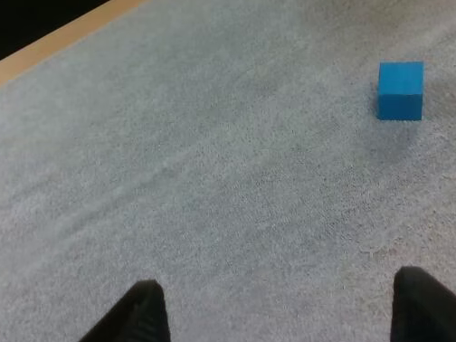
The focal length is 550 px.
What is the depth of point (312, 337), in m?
0.431
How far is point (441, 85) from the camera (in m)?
0.543
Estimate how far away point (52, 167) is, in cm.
58.4
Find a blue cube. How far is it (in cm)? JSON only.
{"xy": [399, 78], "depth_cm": 50.9}
